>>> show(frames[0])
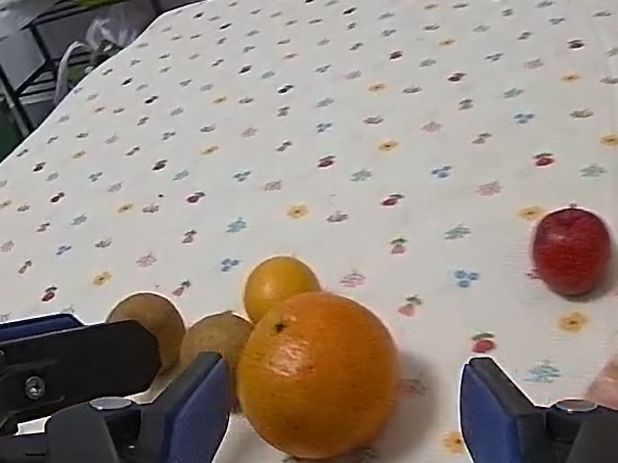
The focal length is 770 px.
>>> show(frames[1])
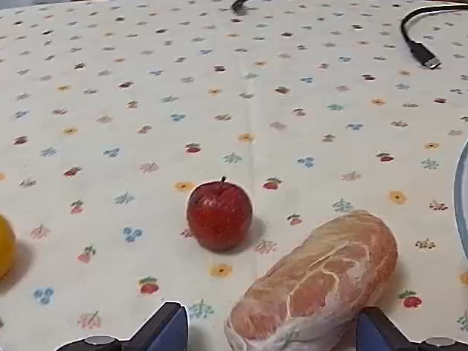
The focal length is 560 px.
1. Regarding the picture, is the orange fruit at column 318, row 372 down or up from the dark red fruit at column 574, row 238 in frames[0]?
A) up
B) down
B
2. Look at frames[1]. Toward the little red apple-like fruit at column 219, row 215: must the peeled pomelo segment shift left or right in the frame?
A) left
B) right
A
